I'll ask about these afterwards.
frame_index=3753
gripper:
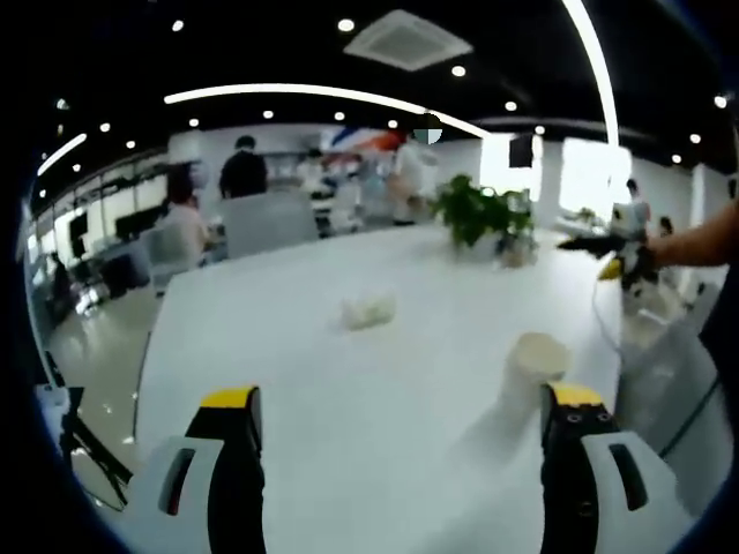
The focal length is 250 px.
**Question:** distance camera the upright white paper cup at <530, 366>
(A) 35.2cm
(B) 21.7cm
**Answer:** (B)

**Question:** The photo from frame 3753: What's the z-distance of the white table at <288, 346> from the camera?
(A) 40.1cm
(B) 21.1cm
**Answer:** (A)

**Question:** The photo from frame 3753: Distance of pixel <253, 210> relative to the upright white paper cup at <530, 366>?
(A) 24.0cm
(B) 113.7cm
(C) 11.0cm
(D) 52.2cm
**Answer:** (B)

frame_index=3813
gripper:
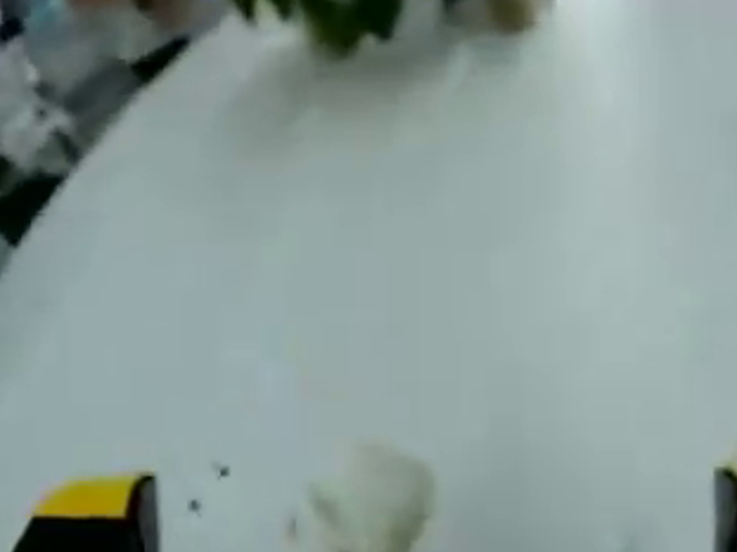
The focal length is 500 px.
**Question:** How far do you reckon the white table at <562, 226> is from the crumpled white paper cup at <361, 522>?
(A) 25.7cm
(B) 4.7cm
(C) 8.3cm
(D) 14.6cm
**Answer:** (A)

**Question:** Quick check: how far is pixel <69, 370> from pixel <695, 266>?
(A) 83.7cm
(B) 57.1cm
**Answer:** (B)

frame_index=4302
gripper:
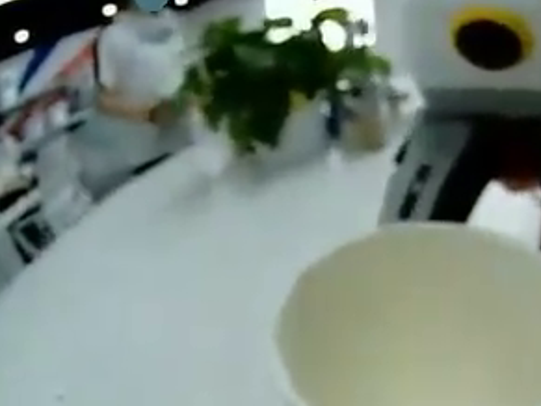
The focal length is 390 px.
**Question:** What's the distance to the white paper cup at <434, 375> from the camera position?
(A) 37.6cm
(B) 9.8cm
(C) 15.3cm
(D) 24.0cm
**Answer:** (B)

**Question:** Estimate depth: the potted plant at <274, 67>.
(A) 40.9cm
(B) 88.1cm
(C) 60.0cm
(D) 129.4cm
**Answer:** (C)

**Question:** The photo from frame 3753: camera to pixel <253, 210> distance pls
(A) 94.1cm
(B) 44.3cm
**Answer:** (A)

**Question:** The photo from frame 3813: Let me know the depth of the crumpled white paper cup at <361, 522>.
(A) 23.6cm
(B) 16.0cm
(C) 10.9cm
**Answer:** (A)

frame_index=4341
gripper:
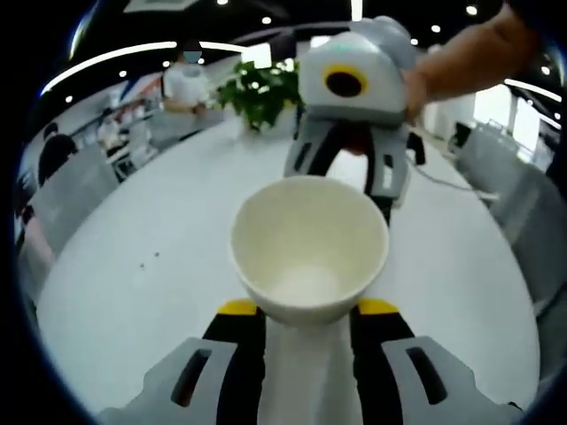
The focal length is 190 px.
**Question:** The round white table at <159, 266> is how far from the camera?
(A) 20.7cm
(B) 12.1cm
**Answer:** (A)

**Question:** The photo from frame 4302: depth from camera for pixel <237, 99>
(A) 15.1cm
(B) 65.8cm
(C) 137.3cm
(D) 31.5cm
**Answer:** (B)

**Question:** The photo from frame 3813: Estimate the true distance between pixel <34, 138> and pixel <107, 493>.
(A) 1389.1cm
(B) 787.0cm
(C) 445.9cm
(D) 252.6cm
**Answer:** (D)

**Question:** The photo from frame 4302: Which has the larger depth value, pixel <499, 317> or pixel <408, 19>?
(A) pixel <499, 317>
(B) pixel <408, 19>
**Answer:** (B)

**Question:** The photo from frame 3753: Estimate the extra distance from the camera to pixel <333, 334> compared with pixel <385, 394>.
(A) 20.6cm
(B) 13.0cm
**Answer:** (B)

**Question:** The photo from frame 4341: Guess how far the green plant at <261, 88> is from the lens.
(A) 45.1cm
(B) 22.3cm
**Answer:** (A)

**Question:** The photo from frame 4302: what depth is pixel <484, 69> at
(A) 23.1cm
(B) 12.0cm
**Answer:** (B)

